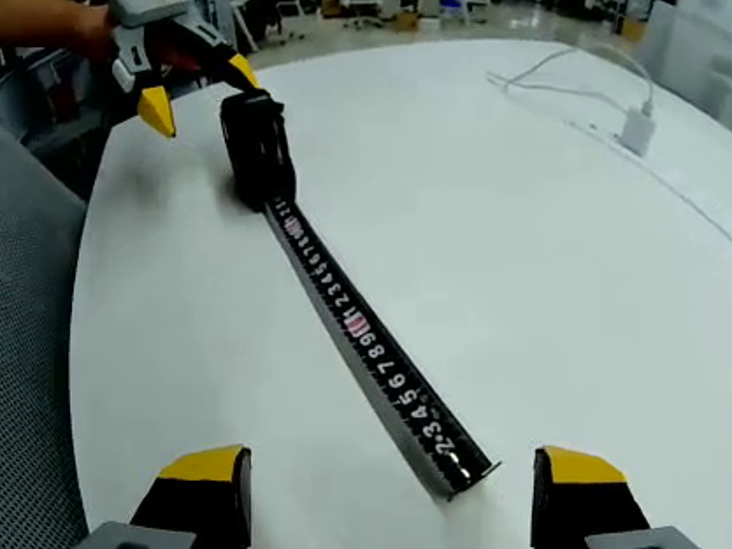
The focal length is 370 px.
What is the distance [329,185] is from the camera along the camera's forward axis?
0.289 m

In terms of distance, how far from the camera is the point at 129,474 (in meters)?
0.146

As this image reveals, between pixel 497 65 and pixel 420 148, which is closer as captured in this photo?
pixel 420 148

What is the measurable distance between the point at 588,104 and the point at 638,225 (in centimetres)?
25.8

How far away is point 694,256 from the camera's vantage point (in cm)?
21.6

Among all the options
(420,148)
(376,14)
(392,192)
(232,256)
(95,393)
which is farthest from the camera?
(376,14)

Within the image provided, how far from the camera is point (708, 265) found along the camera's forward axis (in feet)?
0.684

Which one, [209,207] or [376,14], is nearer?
[209,207]

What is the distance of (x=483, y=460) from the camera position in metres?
0.140

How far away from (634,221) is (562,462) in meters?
0.251

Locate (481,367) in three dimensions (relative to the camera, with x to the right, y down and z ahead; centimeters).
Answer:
(5.9, 4.8, 18.0)

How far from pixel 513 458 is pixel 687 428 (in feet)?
0.365

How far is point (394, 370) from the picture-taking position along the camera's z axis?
0.179 meters

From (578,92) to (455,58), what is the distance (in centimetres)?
19.7

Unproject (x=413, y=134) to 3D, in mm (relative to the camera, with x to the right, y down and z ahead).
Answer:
(44, -134, 336)

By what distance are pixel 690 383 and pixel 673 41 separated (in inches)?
40.28

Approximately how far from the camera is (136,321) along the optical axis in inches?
8.27

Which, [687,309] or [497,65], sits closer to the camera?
[687,309]

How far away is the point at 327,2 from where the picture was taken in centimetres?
358.5

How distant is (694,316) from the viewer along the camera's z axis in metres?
0.182

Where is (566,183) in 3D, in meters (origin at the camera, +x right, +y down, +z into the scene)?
(0.170, -0.078, 0.278)

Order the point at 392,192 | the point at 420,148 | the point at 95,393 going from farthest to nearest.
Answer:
1. the point at 420,148
2. the point at 392,192
3. the point at 95,393

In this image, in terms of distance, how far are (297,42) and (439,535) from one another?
390.6 centimetres
